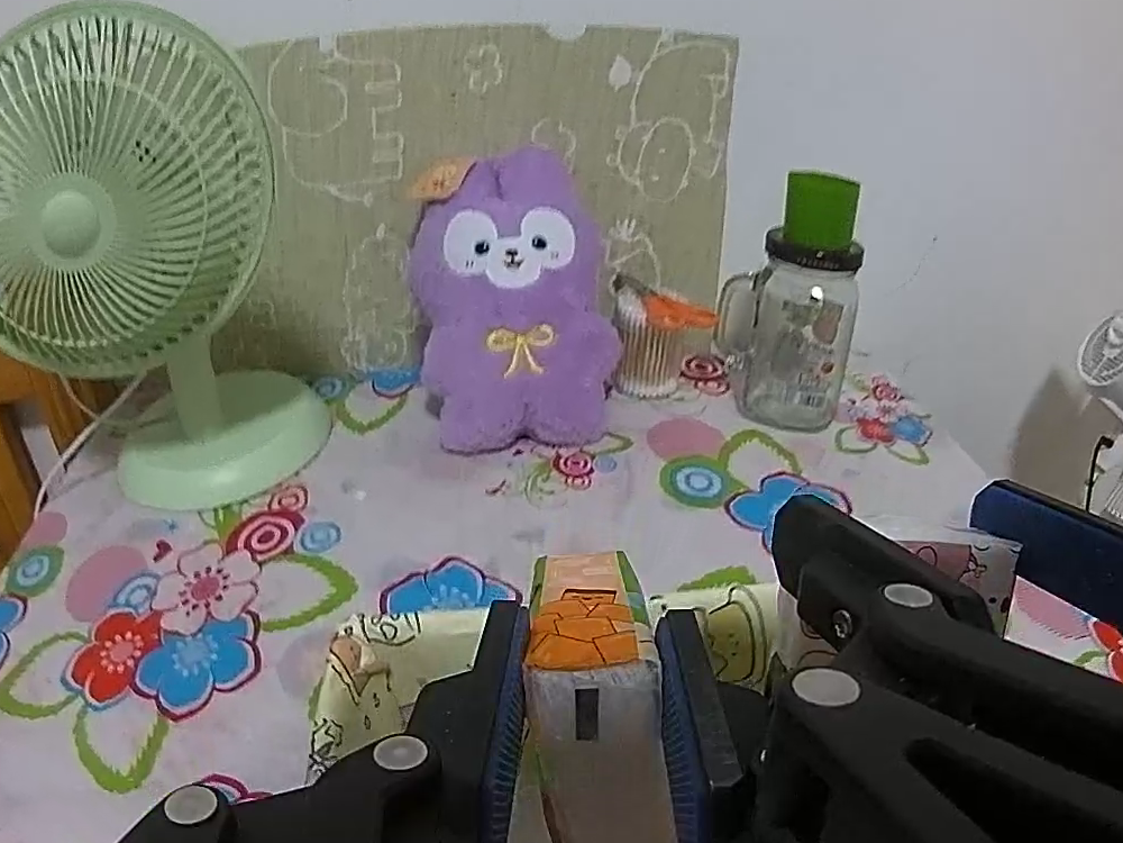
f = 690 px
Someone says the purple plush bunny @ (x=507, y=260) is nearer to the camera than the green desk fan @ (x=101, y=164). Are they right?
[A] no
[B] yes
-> [A]
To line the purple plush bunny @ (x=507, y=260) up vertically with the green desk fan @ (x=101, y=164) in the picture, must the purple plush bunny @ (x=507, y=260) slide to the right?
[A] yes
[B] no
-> [B]
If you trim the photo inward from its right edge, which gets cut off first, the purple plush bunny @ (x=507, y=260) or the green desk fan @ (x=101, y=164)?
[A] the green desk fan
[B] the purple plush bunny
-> [B]
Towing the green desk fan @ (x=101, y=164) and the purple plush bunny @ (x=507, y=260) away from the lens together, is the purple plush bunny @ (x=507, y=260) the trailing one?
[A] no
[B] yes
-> [A]
